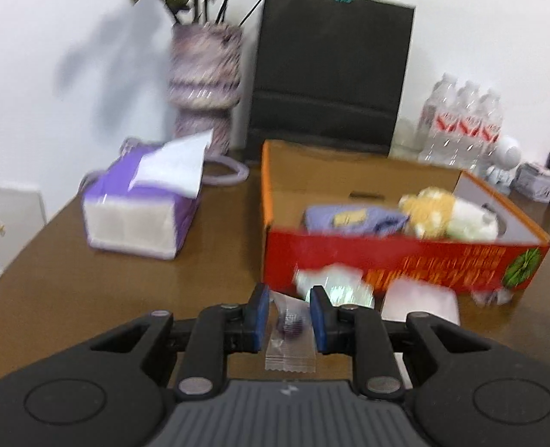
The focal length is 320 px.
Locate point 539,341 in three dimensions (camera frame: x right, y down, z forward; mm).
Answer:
(266, 124, 226)

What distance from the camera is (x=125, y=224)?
283 millimetres

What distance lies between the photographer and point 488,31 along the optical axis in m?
0.499

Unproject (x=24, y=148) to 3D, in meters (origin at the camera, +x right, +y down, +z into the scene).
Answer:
(-0.668, -0.191, 0.641)

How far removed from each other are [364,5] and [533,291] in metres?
0.500

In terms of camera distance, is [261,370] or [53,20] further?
[53,20]

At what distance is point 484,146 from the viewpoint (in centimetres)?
58.8

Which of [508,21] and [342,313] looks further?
[508,21]

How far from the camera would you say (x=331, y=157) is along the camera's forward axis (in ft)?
1.448

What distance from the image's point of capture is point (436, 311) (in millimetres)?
214

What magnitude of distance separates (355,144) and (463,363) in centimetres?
51.3

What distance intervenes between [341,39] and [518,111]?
512 mm

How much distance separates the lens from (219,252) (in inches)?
12.78

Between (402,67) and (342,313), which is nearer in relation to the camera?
(342,313)

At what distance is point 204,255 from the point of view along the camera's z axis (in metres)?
0.316

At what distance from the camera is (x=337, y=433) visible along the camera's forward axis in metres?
0.047

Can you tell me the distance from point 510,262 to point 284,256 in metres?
0.242

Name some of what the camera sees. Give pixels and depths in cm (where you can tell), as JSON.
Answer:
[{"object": "white frosted tub", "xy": [421, 303], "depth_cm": 22.0}, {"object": "shiny crumpled plastic bag", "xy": [335, 283], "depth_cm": 21.4}, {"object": "purple tissue pack", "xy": [142, 210], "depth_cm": 27.6}, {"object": "purple pouch", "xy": [352, 219], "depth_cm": 31.2}, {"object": "small clear packet", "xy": [290, 332]}]
